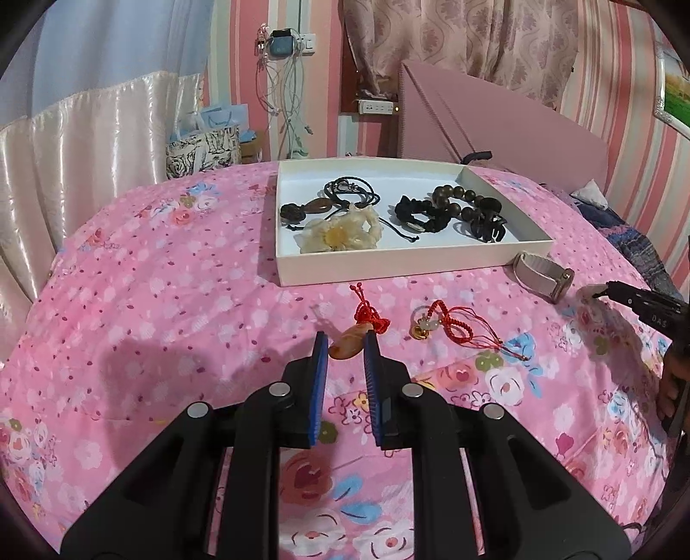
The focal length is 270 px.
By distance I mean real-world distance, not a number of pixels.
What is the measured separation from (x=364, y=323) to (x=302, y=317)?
7.1 cm

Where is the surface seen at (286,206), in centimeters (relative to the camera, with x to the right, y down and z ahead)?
(-6.6, -7.9, 29.2)

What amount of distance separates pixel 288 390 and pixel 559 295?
287 millimetres

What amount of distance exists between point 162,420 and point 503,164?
149.7cm

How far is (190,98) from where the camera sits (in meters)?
0.74

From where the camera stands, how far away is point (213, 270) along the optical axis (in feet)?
0.78

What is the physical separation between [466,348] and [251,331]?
0.17 meters

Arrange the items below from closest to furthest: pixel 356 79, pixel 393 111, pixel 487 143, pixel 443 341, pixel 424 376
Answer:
pixel 424 376 < pixel 443 341 < pixel 356 79 < pixel 393 111 < pixel 487 143

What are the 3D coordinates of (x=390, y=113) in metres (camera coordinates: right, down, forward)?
(0.190, -0.674, 0.956)

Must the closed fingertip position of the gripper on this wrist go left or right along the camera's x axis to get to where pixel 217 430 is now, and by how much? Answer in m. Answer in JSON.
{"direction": "left", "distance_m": 0.036}

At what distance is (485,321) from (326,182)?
0.30m

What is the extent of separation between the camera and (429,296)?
23.0 cm

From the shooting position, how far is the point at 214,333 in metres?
0.19

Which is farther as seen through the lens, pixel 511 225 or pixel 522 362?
pixel 511 225

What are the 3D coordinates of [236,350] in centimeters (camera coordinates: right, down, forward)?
(-7.8, 5.4, 17.7)

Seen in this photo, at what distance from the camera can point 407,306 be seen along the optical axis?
220mm

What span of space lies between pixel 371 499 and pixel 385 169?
1.412 ft

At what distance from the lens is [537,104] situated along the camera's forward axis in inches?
37.94

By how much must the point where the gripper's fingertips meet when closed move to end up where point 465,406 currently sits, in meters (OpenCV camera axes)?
(0.081, 0.052, 0.020)

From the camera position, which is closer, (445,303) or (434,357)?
(434,357)

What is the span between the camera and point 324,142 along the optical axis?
1033mm

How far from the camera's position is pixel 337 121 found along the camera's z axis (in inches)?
38.81

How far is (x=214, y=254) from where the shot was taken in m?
0.25

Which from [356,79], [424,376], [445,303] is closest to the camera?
[424,376]

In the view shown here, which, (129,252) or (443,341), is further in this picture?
(129,252)

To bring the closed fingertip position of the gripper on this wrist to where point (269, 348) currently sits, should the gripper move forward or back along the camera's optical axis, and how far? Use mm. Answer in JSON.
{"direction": "forward", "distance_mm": 50}

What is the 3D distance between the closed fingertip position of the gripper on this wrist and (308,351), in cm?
5.9
